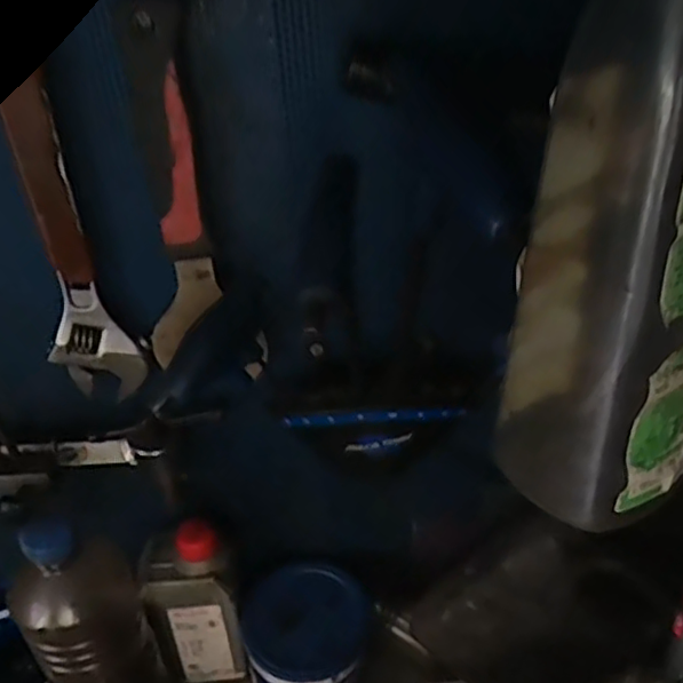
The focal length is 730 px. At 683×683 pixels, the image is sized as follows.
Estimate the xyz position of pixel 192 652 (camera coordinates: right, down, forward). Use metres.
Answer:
(-0.124, 0.260, 0.599)

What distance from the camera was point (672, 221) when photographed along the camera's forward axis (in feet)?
0.57

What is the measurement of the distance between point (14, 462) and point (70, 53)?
0.27 m

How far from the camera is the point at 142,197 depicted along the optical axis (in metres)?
0.43

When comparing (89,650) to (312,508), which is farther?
(312,508)

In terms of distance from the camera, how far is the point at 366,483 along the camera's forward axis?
58.0cm

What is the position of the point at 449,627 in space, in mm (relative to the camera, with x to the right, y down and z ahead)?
(84, 224, 558)

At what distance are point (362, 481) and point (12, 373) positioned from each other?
0.27 metres

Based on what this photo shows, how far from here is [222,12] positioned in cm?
39.7

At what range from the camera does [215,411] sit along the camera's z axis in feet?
1.71

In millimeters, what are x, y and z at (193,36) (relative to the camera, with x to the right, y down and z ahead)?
(-79, -164, 402)

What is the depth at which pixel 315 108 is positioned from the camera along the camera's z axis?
0.42 m

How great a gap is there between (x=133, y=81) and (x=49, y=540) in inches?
10.59

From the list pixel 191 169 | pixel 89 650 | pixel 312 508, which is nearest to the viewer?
pixel 191 169

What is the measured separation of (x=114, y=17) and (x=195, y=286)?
0.16 metres

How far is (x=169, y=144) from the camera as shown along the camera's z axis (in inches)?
16.27

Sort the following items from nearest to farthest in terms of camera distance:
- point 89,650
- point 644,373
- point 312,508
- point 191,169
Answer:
point 644,373 < point 191,169 < point 89,650 < point 312,508

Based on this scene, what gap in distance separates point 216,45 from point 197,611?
409 mm

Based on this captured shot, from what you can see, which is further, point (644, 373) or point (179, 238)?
point (179, 238)

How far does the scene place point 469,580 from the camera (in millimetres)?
546

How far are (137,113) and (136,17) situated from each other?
0.161 feet

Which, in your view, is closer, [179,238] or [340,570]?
[179,238]

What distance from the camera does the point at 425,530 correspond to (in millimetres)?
607
